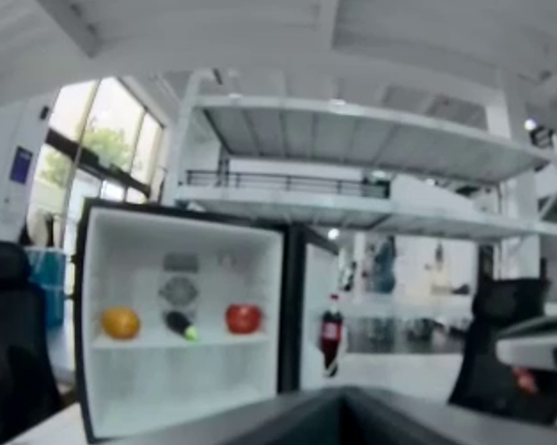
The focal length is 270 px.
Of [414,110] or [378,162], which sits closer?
[378,162]

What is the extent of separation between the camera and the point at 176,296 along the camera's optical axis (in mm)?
671

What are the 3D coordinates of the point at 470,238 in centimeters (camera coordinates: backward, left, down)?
(-143.9, -122.9, 7.8)

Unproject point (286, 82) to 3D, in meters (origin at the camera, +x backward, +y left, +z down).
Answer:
(-3.965, -0.062, -2.151)

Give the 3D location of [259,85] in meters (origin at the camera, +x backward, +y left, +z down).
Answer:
(-4.191, 0.351, -2.187)

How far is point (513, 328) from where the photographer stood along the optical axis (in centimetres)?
19.0

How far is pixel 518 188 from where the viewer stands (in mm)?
1376

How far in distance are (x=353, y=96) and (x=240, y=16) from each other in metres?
2.70

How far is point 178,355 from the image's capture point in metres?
0.66

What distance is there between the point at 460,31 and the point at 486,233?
1496 millimetres

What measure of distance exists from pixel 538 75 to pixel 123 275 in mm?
2984

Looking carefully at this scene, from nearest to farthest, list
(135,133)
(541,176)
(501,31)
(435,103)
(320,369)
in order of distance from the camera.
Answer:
(320,369)
(501,31)
(541,176)
(435,103)
(135,133)

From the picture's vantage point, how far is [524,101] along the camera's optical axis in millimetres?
1518

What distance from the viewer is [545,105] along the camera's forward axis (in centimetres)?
151.0

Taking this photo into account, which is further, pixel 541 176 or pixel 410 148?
pixel 541 176

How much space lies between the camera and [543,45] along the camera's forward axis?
121.8 centimetres

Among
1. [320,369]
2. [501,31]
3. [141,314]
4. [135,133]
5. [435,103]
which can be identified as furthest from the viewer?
[135,133]

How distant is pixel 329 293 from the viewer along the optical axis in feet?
2.39

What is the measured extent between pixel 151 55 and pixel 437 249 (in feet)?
14.19

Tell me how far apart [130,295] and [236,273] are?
0.928 feet

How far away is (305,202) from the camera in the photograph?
3.412ft

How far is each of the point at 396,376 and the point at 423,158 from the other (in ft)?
4.02

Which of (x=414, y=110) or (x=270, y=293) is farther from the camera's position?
(x=414, y=110)
